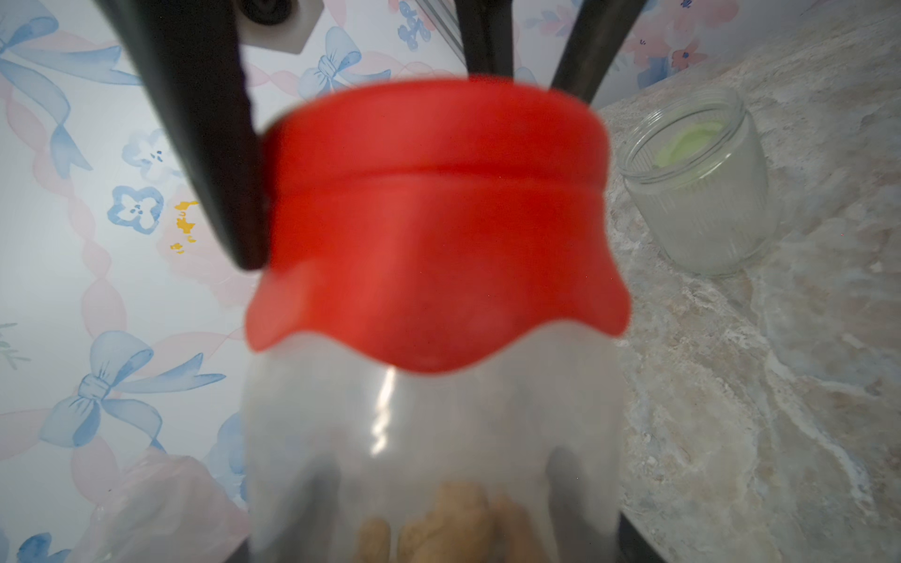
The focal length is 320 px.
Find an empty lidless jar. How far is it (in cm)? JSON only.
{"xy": [702, 185], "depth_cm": 21.5}
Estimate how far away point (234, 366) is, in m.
0.488
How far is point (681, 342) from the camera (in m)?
0.273
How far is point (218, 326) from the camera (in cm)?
47.7
